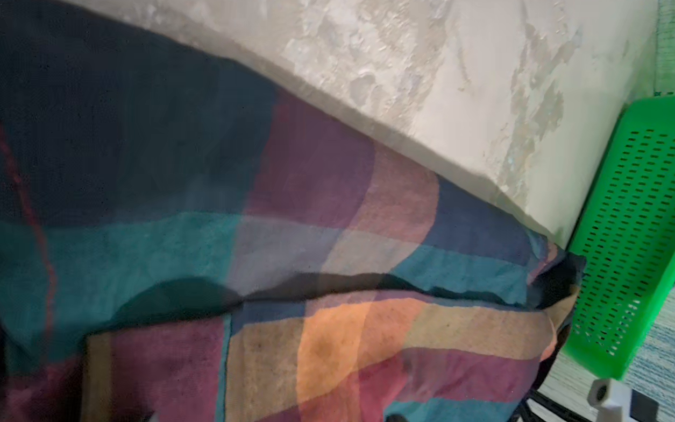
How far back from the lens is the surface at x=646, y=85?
57.7 cm
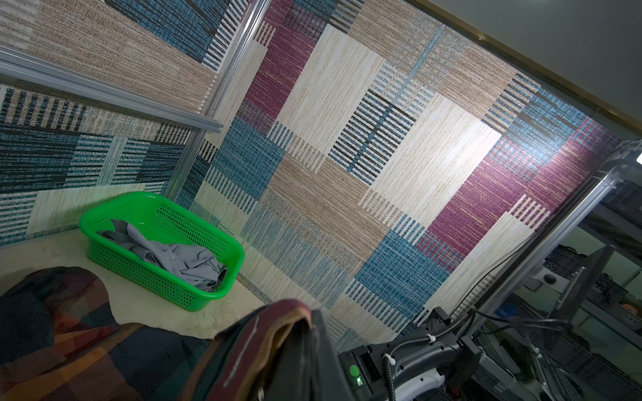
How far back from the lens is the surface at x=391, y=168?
65.9 cm
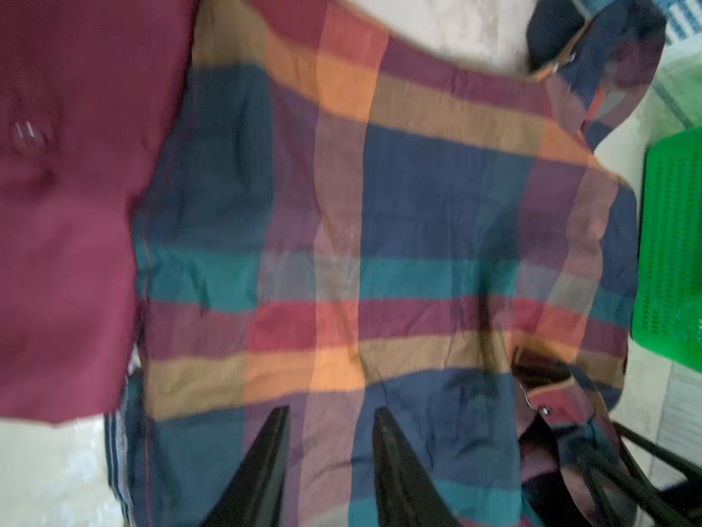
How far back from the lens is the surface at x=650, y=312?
48.8 cm
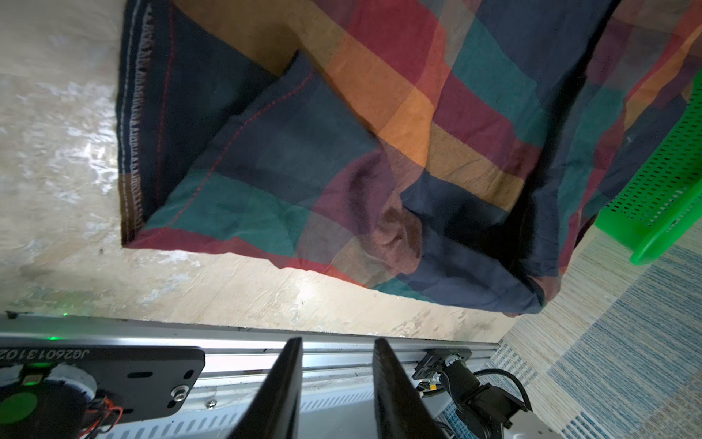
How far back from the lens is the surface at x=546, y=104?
25.4 cm
